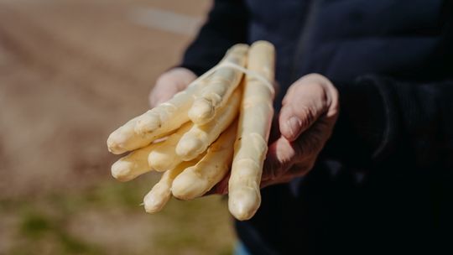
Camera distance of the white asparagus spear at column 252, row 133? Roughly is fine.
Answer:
27 inches
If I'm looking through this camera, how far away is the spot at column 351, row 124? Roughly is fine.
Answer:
30 inches
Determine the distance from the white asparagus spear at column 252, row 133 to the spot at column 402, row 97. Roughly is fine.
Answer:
7 inches
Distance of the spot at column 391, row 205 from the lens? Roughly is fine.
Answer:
33 inches
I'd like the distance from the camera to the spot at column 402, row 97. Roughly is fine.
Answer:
30 inches
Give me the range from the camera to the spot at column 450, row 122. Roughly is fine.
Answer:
30 inches
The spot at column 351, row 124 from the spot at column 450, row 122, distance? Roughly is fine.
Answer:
4 inches
